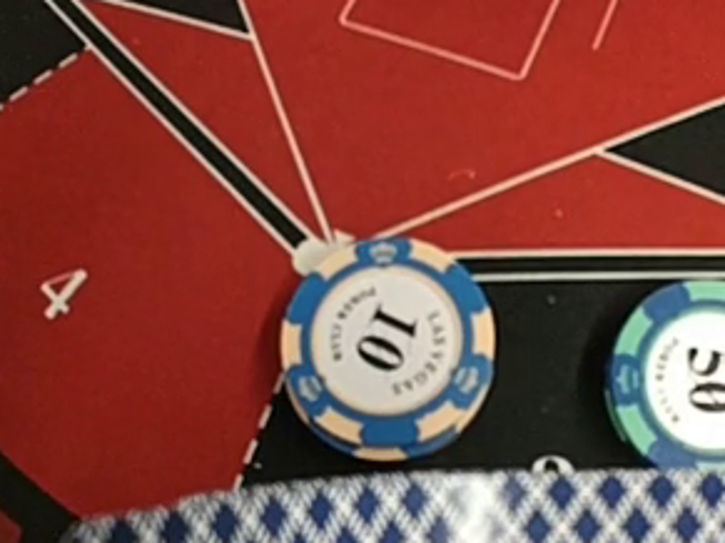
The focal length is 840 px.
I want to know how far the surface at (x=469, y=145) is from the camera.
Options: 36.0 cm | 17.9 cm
17.9 cm
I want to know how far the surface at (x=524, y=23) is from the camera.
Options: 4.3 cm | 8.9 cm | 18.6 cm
18.6 cm
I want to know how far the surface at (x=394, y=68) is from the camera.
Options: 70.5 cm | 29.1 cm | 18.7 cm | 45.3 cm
18.7 cm
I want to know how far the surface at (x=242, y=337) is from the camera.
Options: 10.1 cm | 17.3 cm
17.3 cm
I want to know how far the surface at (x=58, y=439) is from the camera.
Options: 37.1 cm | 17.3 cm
17.3 cm
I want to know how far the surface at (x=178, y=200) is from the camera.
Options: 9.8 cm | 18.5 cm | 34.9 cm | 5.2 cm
18.5 cm
